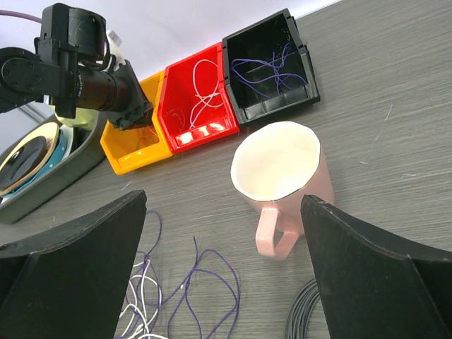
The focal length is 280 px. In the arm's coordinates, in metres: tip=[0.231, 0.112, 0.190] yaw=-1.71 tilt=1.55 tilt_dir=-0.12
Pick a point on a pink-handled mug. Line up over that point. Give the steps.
Pink-handled mug: at (278, 166)
Going straight down, the gripper lands at: (307, 287)
Offset right in the picture ≈ 0.006 m (as if seen from straight overhead; perspective puts the point's pixel left of the landing spot)
Offset up in the picture ≈ 0.101 m
Picture right, in the arm's axes = (cos(yaw), sin(yaw)) = (cos(-1.71), sin(-1.71)) = (-0.139, -0.990)
Picture up, in the arm's axes = (-sin(yaw), cos(yaw)) = (0.990, -0.139)
Move = offset right × picture right + offset up × picture up = 0.006 × (-0.139, -0.990) + 0.101 × (0.990, -0.139) = (0.099, -0.020) m
Goal = tip + move = (0.231, 0.112) + (0.099, -0.020) = (0.330, 0.092) m
Distance to move = √(0.099² + (-0.020)²) = 0.101 m
Lined up before moving (within 0.02 m)? 0.101 ≥ 0.02, so no
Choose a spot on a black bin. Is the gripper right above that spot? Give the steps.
Black bin: at (263, 42)
Going straight down, the gripper lands at: (307, 287)
Offset right in the picture ≈ 0.005 m (as if seen from straight overhead; perspective puts the point's pixel left of the landing spot)
Offset up in the picture ≈ 0.394 m
Picture right, in the arm's axes = (cos(yaw), sin(yaw)) = (cos(-1.71), sin(-1.71)) = (-0.139, -0.990)
Picture up, in the arm's axes = (-sin(yaw), cos(yaw)) = (0.990, -0.139)
Move = offset right × picture right + offset up × picture up = 0.005 × (-0.139, -0.990) + 0.394 × (0.990, -0.139) = (0.389, -0.060) m
Goal = tip + move = (0.231, 0.112) + (0.389, -0.060) = (0.620, 0.052) m
Distance to move = √(0.389² + (-0.060)²) = 0.394 m
Lined up (within 0.02 m)? 0.394 ≥ 0.02, so no
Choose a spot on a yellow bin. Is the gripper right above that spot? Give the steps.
Yellow bin: at (126, 159)
Going straight down, the gripper lands at: (307, 287)
Offset right in the picture ≈ -0.262 m
Offset up in the picture ≈ 0.230 m
Picture right, in the arm's axes = (cos(yaw), sin(yaw)) = (cos(-1.71), sin(-1.71)) = (-0.139, -0.990)
Picture up, in the arm's axes = (-sin(yaw), cos(yaw)) = (0.990, -0.139)
Move = offset right × picture right + offset up × picture up = -0.262 × (-0.139, -0.990) + 0.230 × (0.990, -0.139) = (0.264, 0.227) m
Goal = tip + move = (0.231, 0.112) + (0.264, 0.227) = (0.495, 0.339) m
Distance to move = √(0.264² + 0.227²) = 0.348 m
Lined up (within 0.02 m)? 0.348 ≥ 0.02, so no
